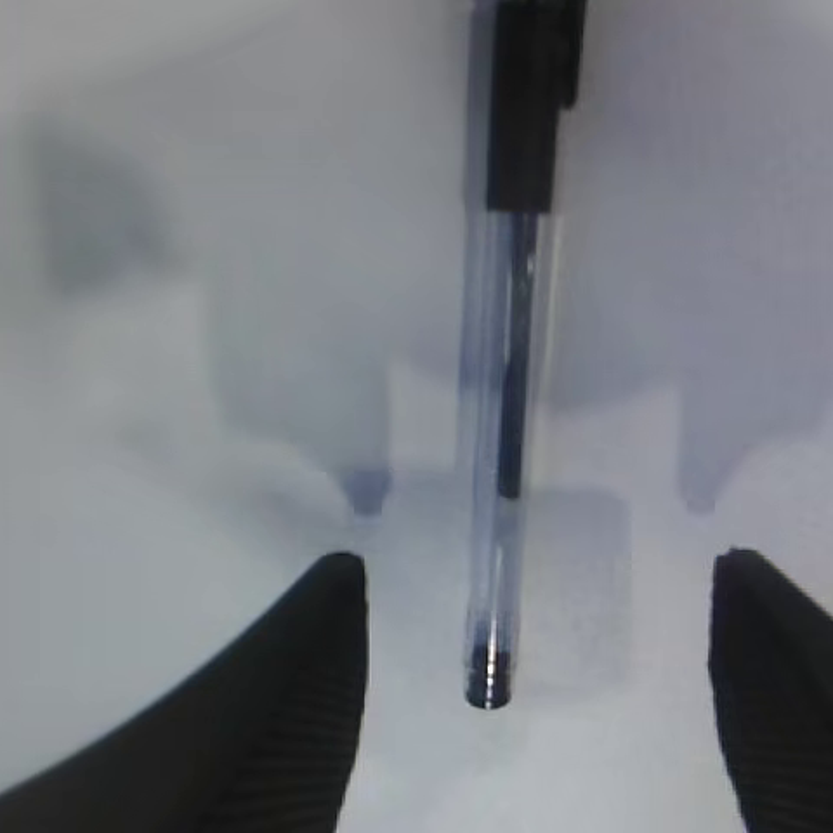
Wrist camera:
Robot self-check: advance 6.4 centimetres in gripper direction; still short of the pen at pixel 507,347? No
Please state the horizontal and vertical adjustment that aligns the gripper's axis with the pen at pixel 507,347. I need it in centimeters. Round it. Left: 0 centimetres, up: 3 centimetres
